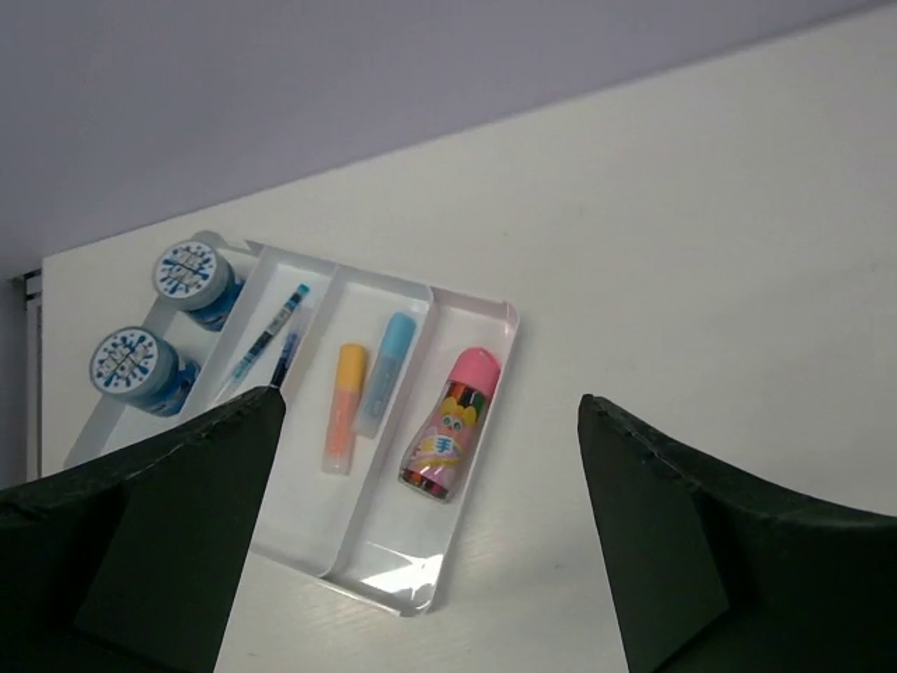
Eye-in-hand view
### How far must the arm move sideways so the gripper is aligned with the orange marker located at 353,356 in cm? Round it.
left by 8

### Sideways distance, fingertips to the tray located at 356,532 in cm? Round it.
left by 7

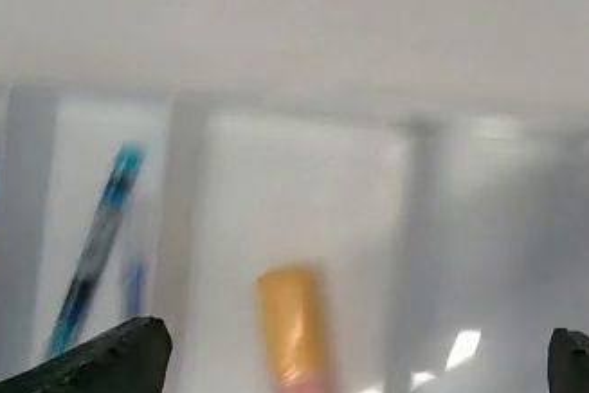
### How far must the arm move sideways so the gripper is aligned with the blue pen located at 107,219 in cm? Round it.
left by 12

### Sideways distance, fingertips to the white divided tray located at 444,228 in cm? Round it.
right by 3

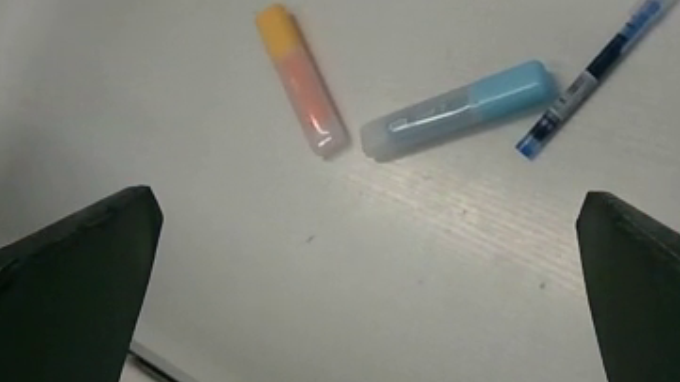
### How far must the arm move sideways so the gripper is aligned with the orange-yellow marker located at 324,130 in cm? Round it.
left by 4

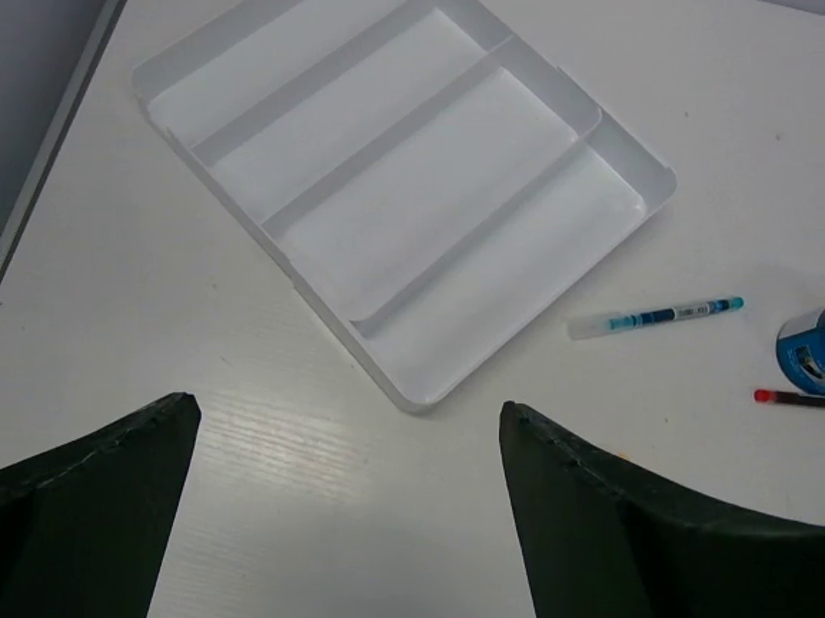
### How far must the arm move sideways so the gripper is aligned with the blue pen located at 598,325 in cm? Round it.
right by 18

